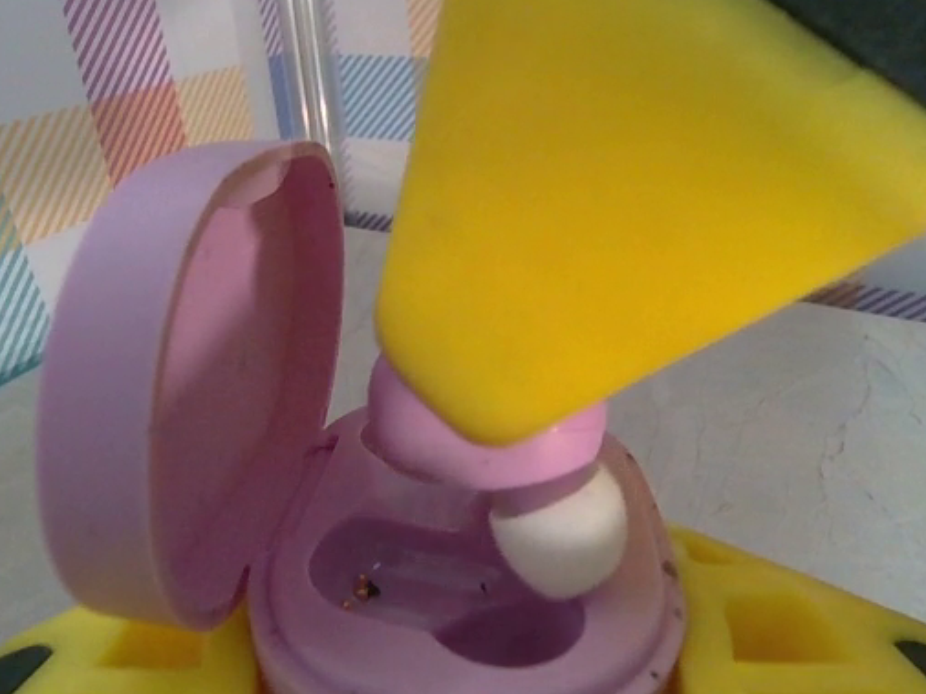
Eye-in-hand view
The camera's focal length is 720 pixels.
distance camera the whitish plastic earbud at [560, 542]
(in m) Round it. 0.06 meters
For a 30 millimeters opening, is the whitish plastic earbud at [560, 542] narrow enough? yes
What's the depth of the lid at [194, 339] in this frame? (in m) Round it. 0.07 meters
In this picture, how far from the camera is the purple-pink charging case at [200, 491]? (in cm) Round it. 7 centimeters
